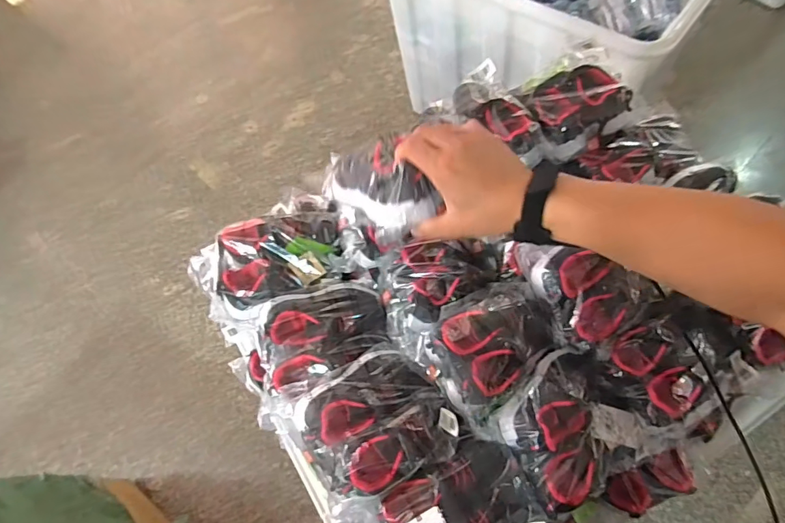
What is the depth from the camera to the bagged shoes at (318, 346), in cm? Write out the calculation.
Edge pixels: (248, 366), (373, 291)
True span across the line of sight ≈ 21.5 cm
Span in the image = √((373 - 248)² + (366 - 291)²) = 146 px
Focal length ≈ 470 px
Distance = focal length × true span / span in the image = 470 × 21.5 / 146 = 69.2 cm
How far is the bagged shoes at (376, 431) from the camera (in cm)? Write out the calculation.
Edge pixels: (316, 469), (435, 385)
True span across the line of sight ≈ 19.4 cm
Span in the image = √((435 - 316)² + (469 - 385)²) = 146 px
Distance = focal length × true span / span in the image = 470 × 19.4 / 146 = 62.5 cm
